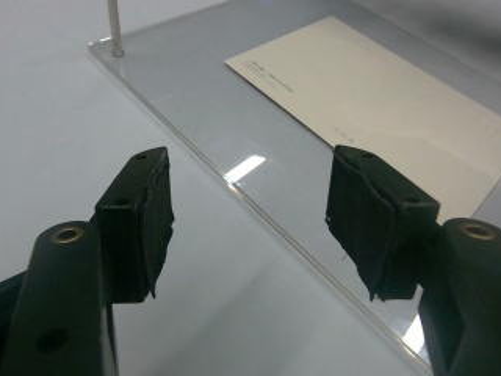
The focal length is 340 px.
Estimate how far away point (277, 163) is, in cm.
19.3
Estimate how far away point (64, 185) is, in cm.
16.8
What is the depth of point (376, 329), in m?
0.143
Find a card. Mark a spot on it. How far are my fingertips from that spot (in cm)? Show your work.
Where the fingertips would meet: pixel (259, 207), depth: about 11.2 cm
Card: pixel (384, 110), depth: about 23.6 cm
Ahead = object depth - fingertip depth = 23.6 - 11.2 = 12.4 cm
Right of the fingertips: about 9.9 cm
Down from the fingertips: about -6.0 cm
Total distance = sqrt(ahead^2 + right^2 + down^2) = sqrt(12.4^2 + 9.9^2 + (-6.0)^2) = 17.0 cm
